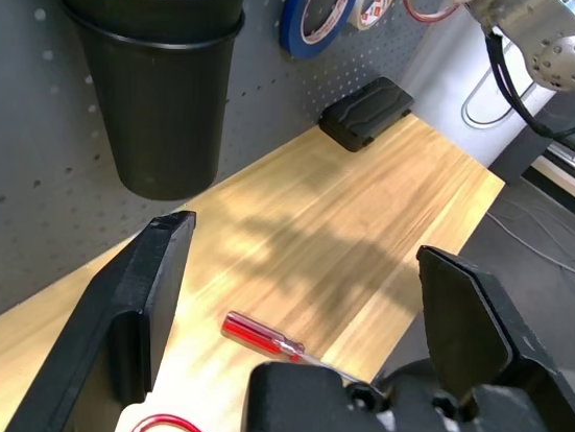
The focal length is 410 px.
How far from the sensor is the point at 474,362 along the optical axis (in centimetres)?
9.3

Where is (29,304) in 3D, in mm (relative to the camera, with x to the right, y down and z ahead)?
(-246, 84, 389)

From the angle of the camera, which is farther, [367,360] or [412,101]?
[412,101]

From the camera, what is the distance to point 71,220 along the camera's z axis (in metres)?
0.330

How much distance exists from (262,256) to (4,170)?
28.9 centimetres

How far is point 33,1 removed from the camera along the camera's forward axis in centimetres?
20.2

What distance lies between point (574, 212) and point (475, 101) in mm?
1135

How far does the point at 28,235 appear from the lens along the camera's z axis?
304mm

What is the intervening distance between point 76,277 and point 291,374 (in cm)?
41.2

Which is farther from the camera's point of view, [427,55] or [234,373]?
[427,55]

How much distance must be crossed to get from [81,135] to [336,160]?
0.409 meters

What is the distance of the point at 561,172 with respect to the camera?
71.58 inches

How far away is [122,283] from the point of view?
0.276 feet

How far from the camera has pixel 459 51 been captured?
3.042ft

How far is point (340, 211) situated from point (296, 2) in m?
0.279

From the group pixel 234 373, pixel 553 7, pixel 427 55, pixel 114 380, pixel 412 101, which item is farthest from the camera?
pixel 427 55

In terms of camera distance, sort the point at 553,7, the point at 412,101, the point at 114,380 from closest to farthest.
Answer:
the point at 114,380
the point at 553,7
the point at 412,101

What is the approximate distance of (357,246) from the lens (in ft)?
1.756

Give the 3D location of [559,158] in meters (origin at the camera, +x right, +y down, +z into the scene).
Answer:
(1.192, -0.254, 1.819)

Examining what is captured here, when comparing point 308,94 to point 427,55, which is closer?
point 308,94

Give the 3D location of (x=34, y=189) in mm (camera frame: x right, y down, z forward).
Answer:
(-172, -18, 279)

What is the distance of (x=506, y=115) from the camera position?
0.991 m

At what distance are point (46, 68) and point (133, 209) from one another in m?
0.180
